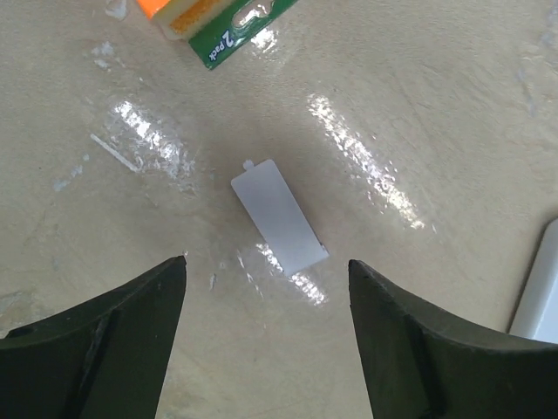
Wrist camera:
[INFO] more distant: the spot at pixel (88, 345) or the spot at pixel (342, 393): the spot at pixel (342, 393)
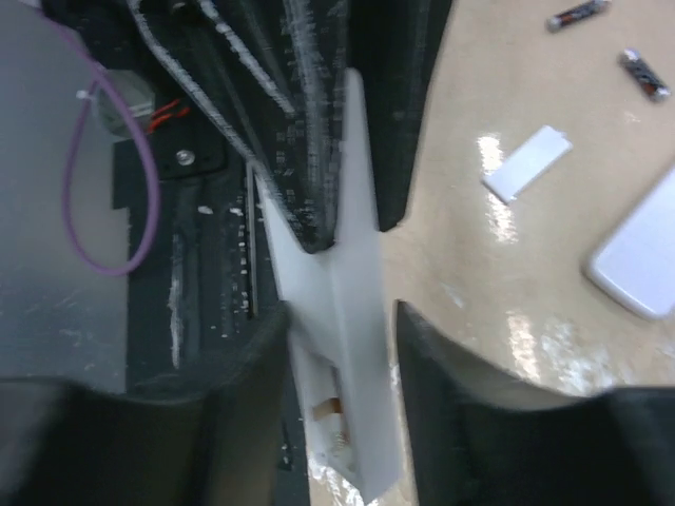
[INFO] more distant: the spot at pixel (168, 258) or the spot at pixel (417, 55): the spot at pixel (168, 258)
